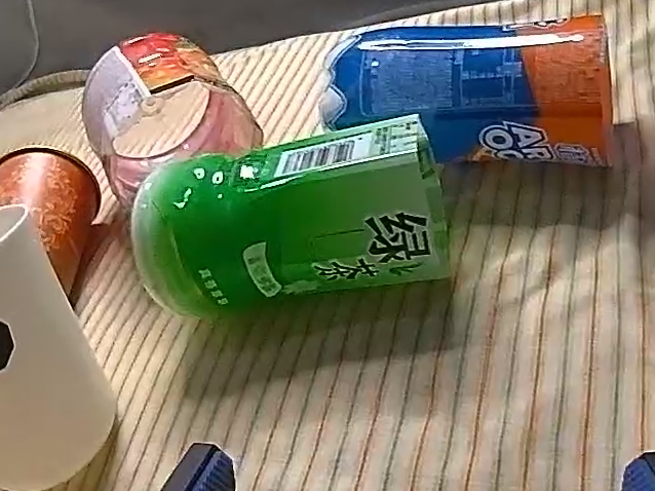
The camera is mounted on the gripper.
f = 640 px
**Question:** Cropping slivers off the image's lower edge, which object is lost sooner, the orange paper cup at (39, 179) or the white cup at (45, 415)? Format: JSON
**Answer:** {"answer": "the white cup"}

**Question:** After the white cup at (45, 415) and the green bottle at (336, 211) trade places, the green bottle at (336, 211) ends up on which side of where it started in the image, right or left? Format: JSON
**Answer:** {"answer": "left"}

**Question:** Answer false or true: the white cup at (45, 415) is to the right of the green bottle at (336, 211). Format: JSON
**Answer:** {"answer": "false"}

